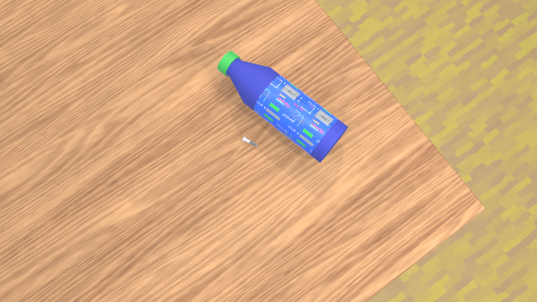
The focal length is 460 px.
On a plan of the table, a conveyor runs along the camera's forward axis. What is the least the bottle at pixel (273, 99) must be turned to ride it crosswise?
39°
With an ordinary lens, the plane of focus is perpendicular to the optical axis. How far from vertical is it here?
78°
